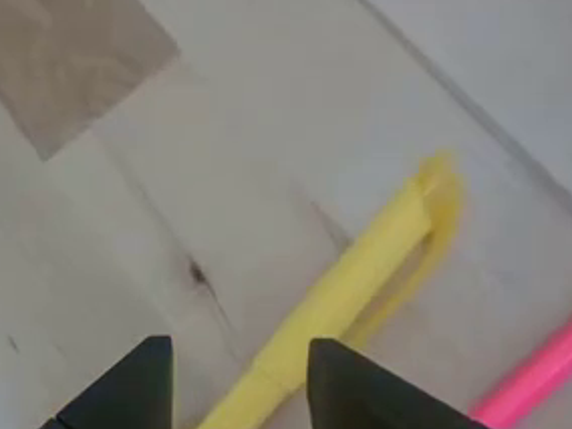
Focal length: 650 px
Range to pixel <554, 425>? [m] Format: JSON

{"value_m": 0.15}

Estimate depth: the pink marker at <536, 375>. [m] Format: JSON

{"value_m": 0.15}

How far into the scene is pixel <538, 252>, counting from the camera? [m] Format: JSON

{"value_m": 0.16}

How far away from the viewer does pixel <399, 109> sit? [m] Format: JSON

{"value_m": 0.17}

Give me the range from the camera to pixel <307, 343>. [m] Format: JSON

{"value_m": 0.15}

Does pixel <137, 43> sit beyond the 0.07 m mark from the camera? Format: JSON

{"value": true}

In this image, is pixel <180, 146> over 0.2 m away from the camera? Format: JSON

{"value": false}

